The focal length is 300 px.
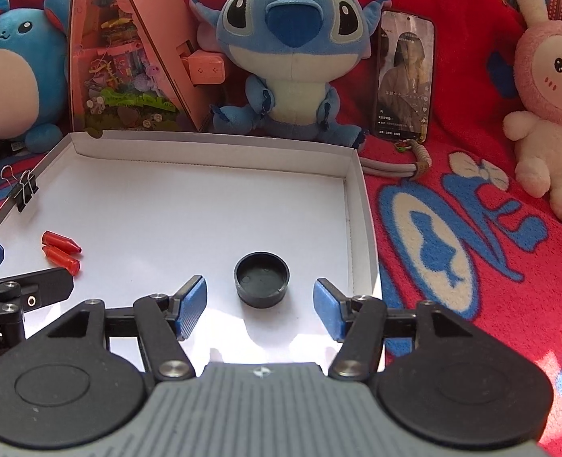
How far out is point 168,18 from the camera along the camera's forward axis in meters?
0.241

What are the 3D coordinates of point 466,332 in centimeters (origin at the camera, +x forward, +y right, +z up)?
(6.8, 5.2, -2.9)

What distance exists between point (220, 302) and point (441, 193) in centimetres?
23.2

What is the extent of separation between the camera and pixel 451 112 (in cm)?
32.4

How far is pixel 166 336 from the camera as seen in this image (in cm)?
7.1

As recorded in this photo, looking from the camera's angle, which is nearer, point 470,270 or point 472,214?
point 470,270

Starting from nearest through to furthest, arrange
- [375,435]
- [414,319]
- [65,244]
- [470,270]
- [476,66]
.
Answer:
[375,435]
[414,319]
[65,244]
[470,270]
[476,66]

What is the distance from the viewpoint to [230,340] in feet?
0.555

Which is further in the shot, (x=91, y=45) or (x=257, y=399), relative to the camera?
(x=91, y=45)

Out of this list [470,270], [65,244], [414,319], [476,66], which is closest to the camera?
[414,319]

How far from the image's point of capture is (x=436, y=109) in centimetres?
32.6

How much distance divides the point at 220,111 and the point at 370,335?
255mm

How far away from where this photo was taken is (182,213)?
231 mm

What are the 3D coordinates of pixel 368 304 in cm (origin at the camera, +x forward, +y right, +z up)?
(9.3, 2.9, -2.5)

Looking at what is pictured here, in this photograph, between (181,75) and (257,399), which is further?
(181,75)

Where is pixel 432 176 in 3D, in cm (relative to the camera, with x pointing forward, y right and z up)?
(28.8, 16.1, 5.2)

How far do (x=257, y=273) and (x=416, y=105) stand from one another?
11.15 inches

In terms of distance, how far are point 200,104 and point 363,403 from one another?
310mm

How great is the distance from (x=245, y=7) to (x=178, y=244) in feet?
0.677

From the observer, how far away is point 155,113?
0.938ft

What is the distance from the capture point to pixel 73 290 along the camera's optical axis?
0.571ft

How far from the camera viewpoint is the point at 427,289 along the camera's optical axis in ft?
0.645

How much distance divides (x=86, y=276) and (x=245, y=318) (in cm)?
12.0
